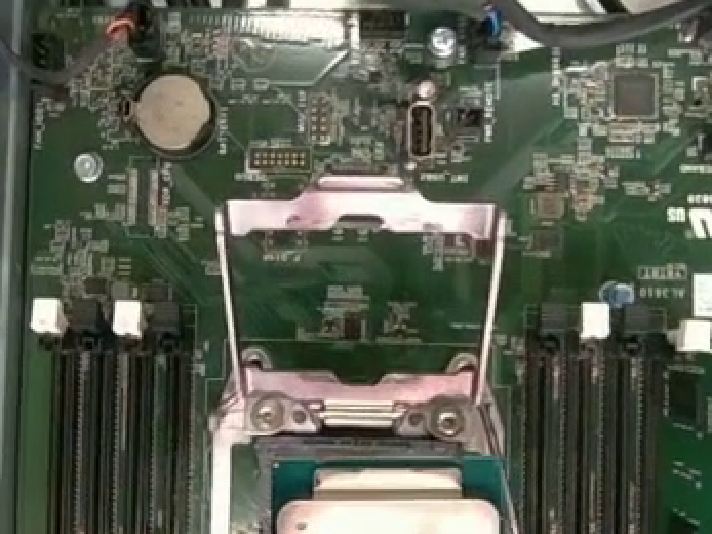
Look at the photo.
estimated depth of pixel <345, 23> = 22 cm
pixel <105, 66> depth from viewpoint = 22 cm
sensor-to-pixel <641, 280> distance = 22 cm
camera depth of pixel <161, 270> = 22 cm
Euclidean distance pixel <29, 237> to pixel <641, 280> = 16 cm
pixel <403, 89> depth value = 22 cm
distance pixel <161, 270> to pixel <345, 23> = 8 cm
